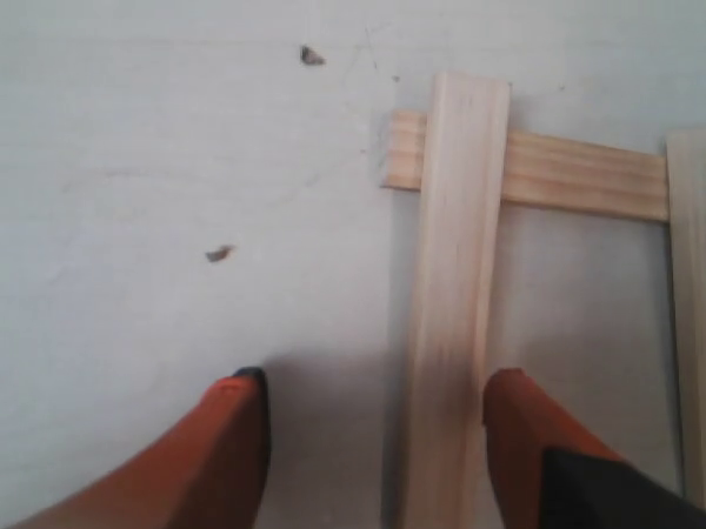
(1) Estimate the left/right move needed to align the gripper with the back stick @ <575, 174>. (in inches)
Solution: About 2.0 in to the right, I think.
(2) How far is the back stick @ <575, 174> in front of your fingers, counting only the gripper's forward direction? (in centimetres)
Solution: 5.1 cm along the approach axis.
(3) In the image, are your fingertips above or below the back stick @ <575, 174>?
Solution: In the image, the fingertips are below the back stick @ <575, 174>.
